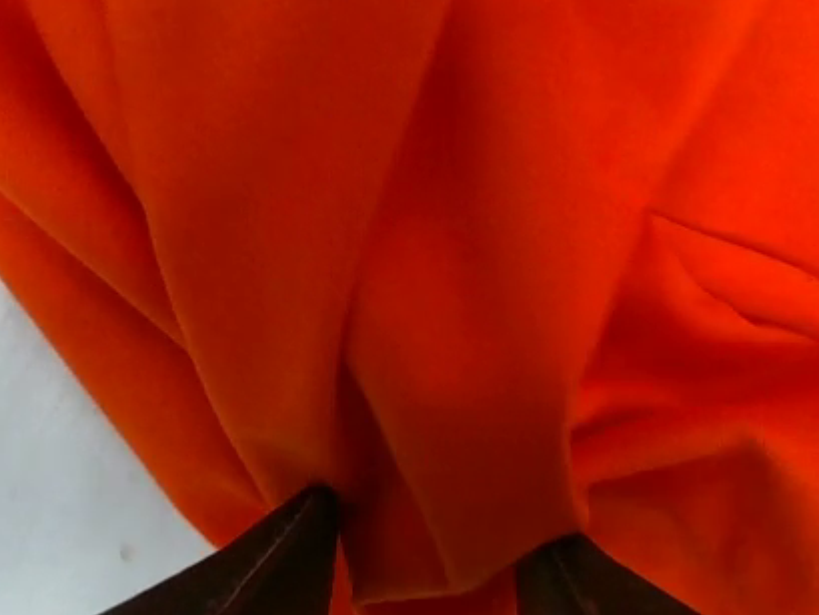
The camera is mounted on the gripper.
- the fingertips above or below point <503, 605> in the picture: above
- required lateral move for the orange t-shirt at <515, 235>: right
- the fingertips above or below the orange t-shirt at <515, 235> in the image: below
